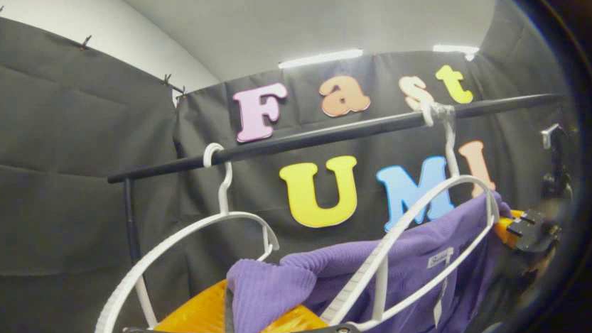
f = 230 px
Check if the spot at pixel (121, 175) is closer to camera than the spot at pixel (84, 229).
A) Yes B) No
A)

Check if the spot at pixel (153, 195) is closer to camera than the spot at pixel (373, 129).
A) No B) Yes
A)

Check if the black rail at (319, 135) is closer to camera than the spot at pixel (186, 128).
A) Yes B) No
A)

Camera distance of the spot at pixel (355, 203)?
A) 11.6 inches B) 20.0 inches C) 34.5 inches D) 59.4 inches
C)

